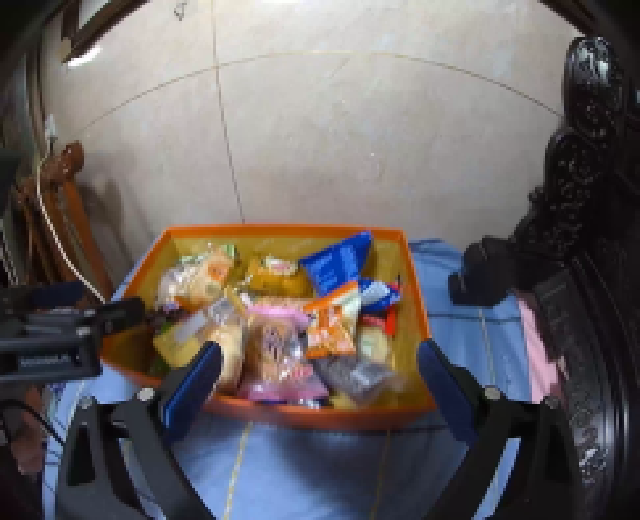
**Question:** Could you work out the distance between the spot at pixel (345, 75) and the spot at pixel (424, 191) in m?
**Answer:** Roughly 0.199 m

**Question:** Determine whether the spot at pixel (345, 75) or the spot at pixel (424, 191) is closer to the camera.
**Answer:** The spot at pixel (345, 75)

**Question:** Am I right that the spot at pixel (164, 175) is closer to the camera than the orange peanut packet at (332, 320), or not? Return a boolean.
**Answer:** False

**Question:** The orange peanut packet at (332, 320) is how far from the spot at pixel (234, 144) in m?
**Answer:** Roughly 0.296 m

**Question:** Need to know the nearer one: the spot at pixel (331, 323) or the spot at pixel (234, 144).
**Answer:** The spot at pixel (331, 323)

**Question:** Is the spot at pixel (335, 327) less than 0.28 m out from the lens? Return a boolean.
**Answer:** True

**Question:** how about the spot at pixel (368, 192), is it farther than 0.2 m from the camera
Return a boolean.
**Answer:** True

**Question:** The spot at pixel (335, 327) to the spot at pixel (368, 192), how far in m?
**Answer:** Roughly 0.222 m

